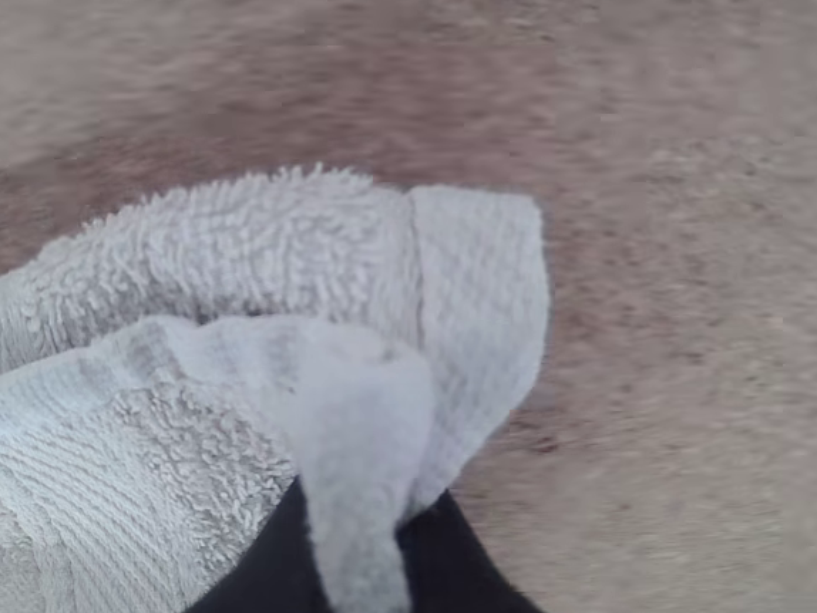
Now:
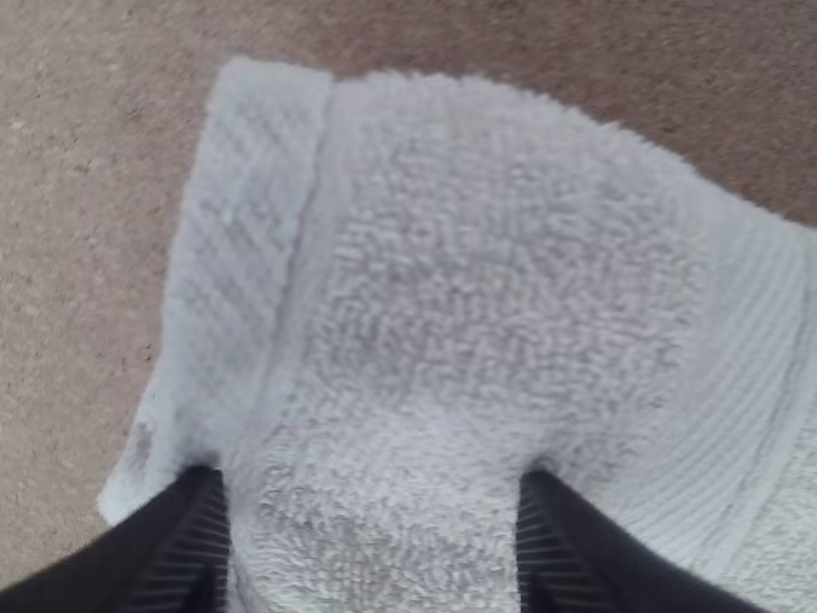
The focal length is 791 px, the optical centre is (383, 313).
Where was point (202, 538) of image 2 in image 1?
on the gripper
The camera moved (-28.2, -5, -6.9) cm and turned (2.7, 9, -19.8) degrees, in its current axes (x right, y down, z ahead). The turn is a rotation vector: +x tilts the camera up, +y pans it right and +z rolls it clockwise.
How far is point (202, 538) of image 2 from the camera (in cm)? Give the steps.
Match in image 1: it moves with the camera, so can't triangulate
Depth ≈ 10.0 cm
